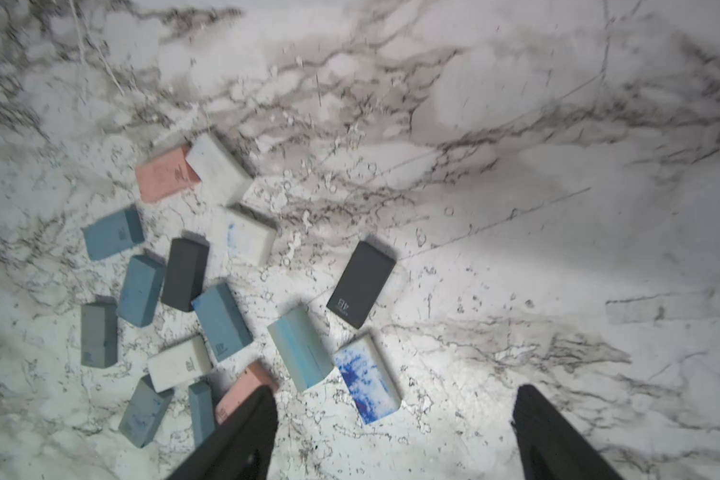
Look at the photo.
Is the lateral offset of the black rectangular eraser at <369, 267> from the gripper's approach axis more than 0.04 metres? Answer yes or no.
No

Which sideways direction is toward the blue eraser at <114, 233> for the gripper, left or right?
left

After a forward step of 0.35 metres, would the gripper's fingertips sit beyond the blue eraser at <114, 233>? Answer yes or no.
Yes

